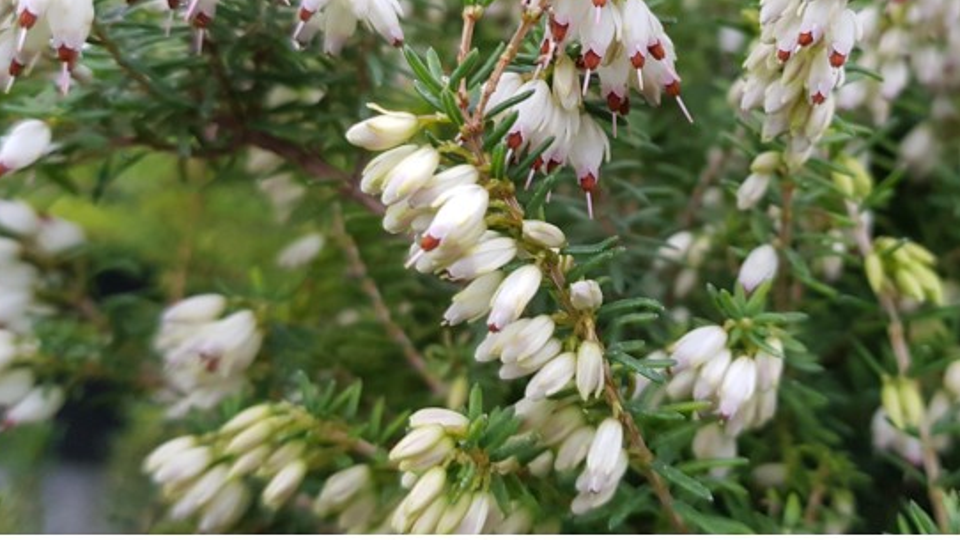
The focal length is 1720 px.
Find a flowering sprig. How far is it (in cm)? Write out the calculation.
Pixel: (273, 471)
Edges: (144, 468), (388, 475)
Apparent size = sqrt((388 - 144)**2 + (475 - 468)**2) = 244 px
Actual size ~ 2.1 cm
Distance from the camera = focal length * actual size / apparent size = 1720 * 2.1 / 244 = 14.8 cm
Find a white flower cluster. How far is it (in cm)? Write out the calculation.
Pixel: (505, 314)
Edges: (413, 115), (576, 512)
Apparent size = sqrt((576 - 413)**2 + (512 - 115)**2) = 429 px
Actual size ~ 3.1 cm
Distance from the camera = focal length * actual size / apparent size = 1720 * 3.1 / 429 = 12.4 cm
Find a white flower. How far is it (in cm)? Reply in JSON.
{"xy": [601, 468], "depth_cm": 12.8}
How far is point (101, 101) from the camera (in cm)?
15.2
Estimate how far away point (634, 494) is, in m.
0.141
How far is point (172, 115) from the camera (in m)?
0.153
